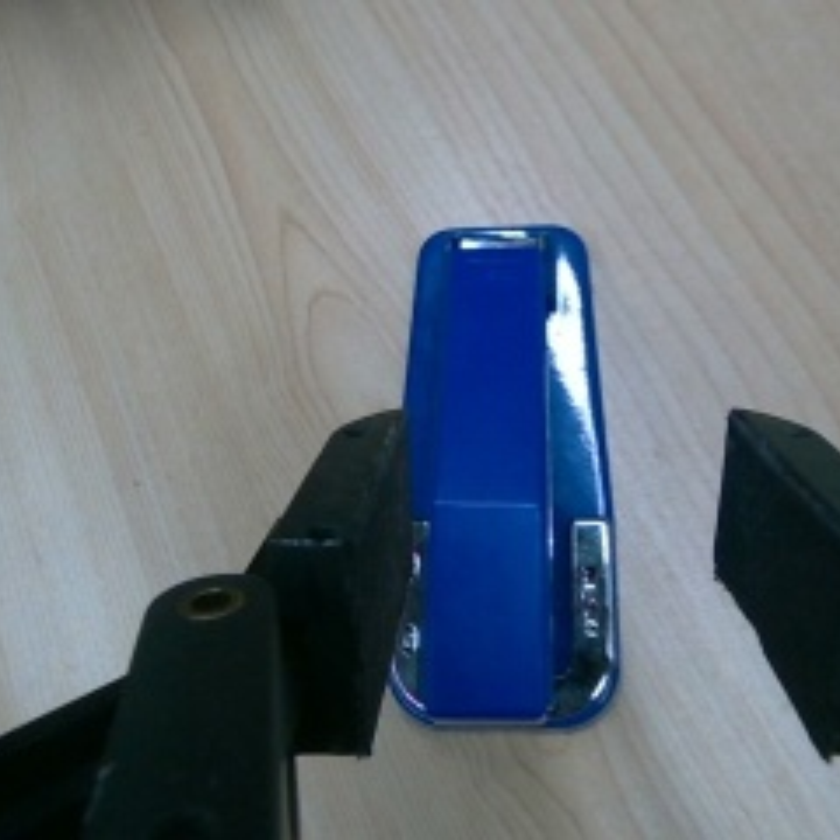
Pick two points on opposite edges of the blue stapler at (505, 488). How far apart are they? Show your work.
Actual size ≈ 12.9 cm
Edges: (505, 229), (505, 722)
Size in the image = 722 - 229 = 493 px
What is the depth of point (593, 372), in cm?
20.5
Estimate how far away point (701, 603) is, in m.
0.195
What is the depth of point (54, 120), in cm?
25.4
